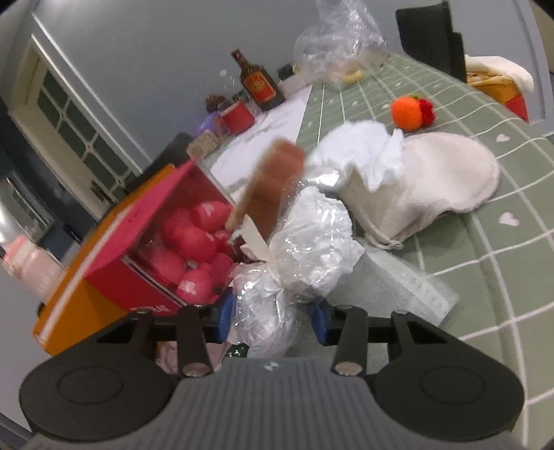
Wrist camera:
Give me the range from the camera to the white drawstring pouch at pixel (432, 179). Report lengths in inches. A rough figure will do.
7 inches.
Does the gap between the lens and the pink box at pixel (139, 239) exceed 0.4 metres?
No.
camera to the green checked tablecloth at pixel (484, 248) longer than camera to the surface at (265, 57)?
No.
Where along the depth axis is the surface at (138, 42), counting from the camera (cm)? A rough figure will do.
79 centimetres.
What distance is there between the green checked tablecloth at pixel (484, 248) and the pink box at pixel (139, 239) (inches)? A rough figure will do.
9 inches.
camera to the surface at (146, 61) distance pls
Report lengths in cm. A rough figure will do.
86 centimetres.
